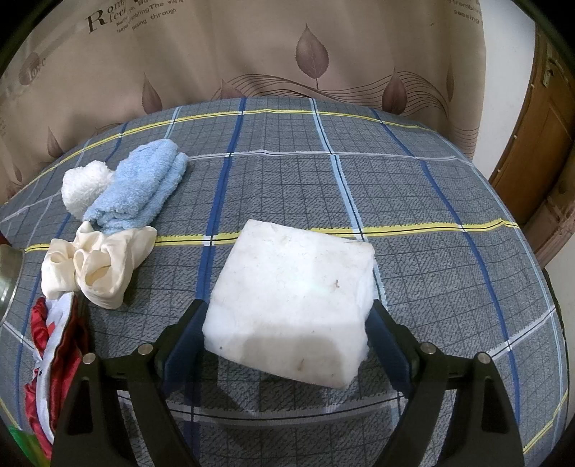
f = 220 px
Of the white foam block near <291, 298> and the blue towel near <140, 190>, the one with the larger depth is the blue towel.
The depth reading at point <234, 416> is 79 mm.
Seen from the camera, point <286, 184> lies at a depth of 178 mm.
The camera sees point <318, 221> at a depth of 154 mm.
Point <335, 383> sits 73 mm from the camera.
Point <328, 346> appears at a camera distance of 79 mm.
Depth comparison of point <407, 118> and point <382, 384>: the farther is point <407, 118>.
